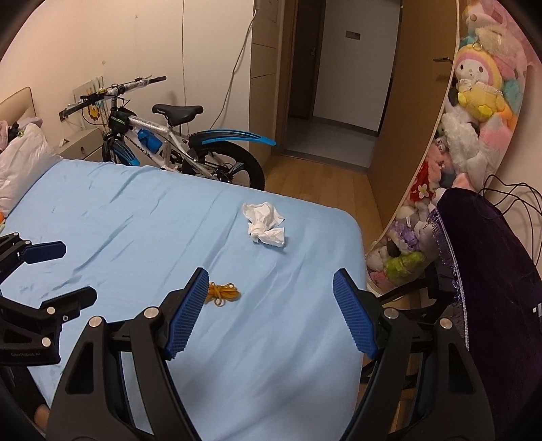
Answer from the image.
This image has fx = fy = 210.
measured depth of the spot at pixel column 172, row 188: 487 mm
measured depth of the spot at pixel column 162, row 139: 895 mm
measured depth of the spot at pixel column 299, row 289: 313 mm
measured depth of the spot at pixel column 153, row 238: 366 mm
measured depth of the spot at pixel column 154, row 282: 300 mm
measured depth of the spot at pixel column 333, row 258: 362 mm
